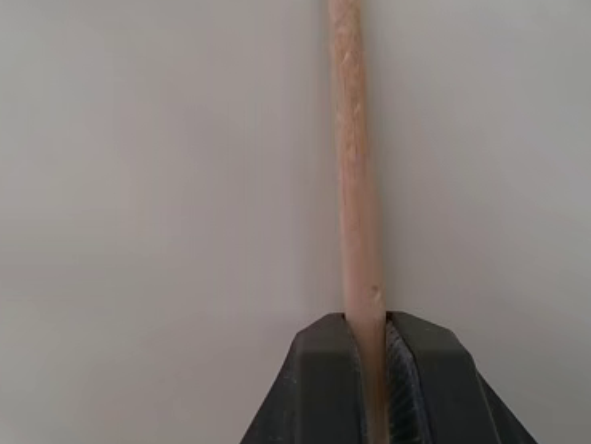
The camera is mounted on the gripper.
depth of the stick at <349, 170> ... 10 centimeters
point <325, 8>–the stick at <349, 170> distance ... 3 centimeters
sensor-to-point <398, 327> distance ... 9 centimeters
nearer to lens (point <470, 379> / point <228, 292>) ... Point <470, 379>
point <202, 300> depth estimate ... 10 centimeters
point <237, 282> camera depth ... 10 centimeters
